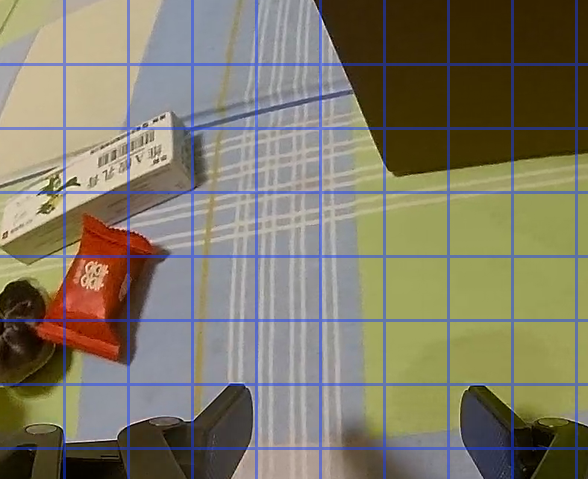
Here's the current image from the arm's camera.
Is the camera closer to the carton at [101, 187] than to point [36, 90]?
Yes.
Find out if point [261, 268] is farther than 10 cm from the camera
Yes.
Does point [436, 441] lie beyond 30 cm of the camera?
No.
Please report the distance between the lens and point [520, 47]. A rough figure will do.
The camera is 17 cm from point [520, 47].
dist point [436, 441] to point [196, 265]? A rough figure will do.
14 cm
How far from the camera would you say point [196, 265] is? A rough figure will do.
27 cm.
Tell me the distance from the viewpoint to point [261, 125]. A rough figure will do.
Its depth is about 30 cm.
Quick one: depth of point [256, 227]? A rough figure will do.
About 27 cm.
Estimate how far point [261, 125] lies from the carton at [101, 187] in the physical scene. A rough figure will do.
Best guess: 9 cm.
